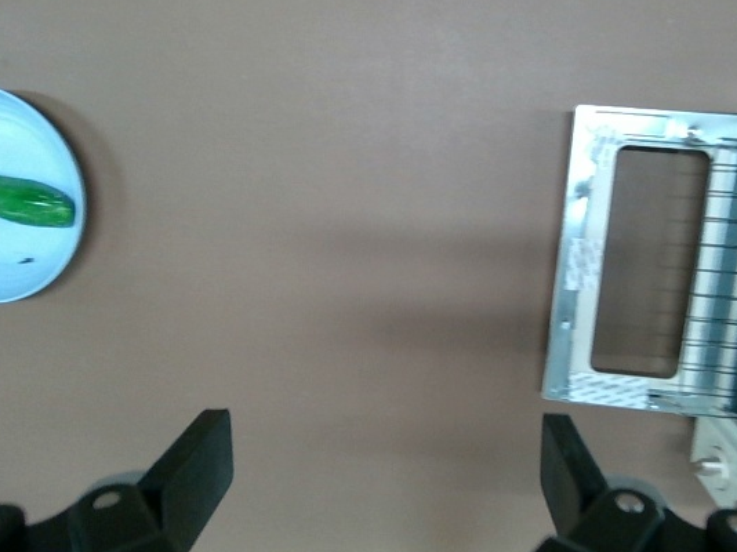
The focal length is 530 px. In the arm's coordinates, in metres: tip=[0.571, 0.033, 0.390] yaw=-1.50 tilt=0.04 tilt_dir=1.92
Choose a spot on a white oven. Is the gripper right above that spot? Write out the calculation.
White oven: at (710, 291)
Where the gripper would land: (438, 228)
Offset right in the picture ≈ 0.259 m
Offset up in the picture ≈ -0.060 m
Picture right, in the arm's axes = (cos(yaw), sin(yaw)) = (cos(-1.50), sin(-1.50)) = (0.071, -0.997)
Picture up, in the arm's axes = (-sin(yaw), cos(yaw)) = (0.997, 0.071)
Move = offset right · picture right + offset up · picture up = 0.259 · (0.071, -0.997) + (-0.060) · (0.997, 0.071) = (-0.041, -0.262) m
Target = tip + move = (0.571, 0.033) + (-0.041, -0.262) = (0.530, -0.229) m
Length of the move = √((-0.041)² + (-0.262)²) = 0.265 m
Lined up (within 0.02 m)? 0.265 ≥ 0.02, so no
